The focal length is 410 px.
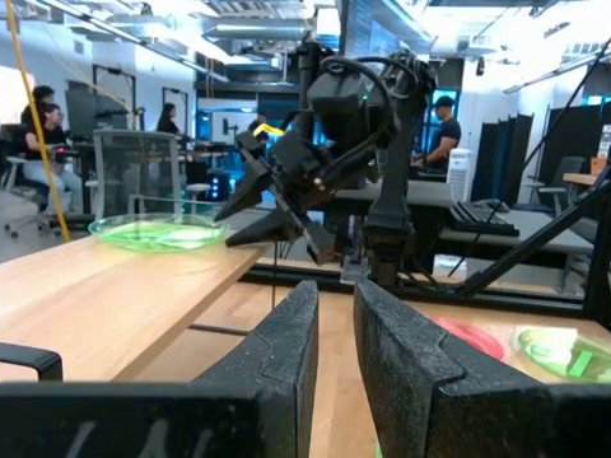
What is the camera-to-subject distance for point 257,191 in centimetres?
48.3

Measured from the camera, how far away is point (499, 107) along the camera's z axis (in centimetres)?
481.5

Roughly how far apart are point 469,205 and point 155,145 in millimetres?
1884

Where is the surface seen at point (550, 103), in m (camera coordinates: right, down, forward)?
(2.781, -1.423, 4.687)

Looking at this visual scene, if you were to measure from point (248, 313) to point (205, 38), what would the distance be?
5296 millimetres

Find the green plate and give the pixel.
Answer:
(161,229)

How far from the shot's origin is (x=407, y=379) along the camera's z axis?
6.8 cm

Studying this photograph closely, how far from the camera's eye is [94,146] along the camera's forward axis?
7.845 feet

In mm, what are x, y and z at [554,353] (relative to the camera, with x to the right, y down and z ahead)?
(352, 176, 581)

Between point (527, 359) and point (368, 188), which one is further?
point (368, 188)

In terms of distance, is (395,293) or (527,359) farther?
(395,293)

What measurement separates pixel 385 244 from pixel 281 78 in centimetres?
481.6

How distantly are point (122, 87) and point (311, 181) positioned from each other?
5.15 metres

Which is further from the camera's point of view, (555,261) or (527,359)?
(555,261)

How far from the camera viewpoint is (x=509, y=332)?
651 mm

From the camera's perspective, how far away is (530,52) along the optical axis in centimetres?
463.8

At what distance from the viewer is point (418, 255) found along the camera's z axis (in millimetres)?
1099

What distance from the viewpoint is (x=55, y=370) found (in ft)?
0.51
